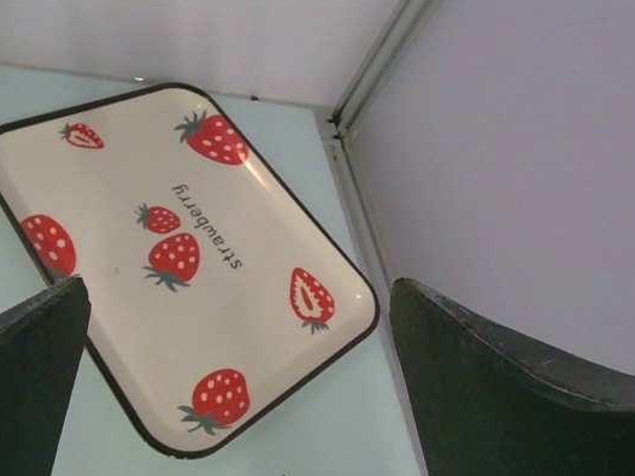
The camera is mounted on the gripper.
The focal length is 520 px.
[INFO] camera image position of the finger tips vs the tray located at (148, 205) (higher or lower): lower
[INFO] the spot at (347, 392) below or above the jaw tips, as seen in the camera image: below
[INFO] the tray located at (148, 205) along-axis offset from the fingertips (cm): 26
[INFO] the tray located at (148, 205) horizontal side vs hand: left
